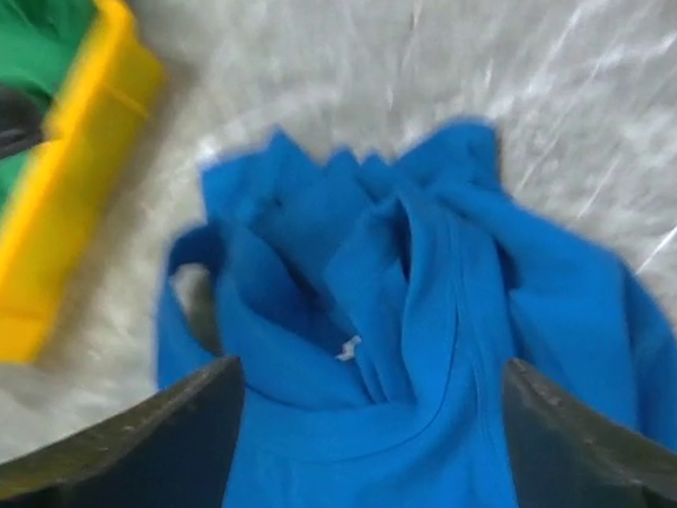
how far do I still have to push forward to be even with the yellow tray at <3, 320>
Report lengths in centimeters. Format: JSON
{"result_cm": 14.3}

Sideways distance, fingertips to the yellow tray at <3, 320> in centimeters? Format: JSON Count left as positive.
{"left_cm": 22.9}

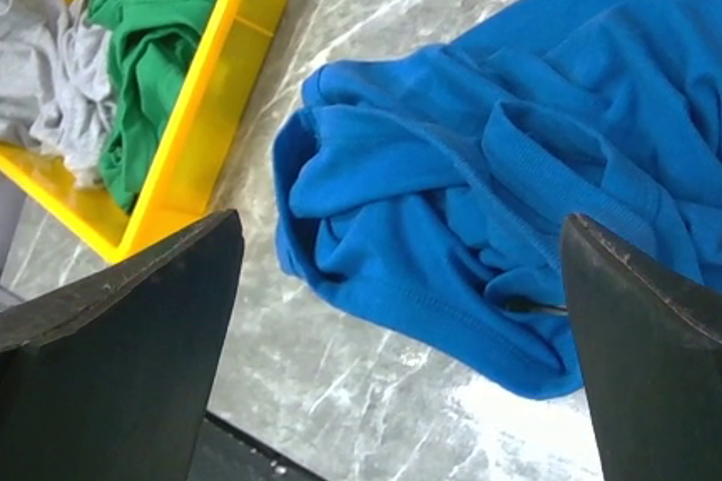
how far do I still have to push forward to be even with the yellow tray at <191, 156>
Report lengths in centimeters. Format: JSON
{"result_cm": 22.3}

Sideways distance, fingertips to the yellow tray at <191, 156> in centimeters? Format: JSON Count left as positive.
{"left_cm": 16.5}

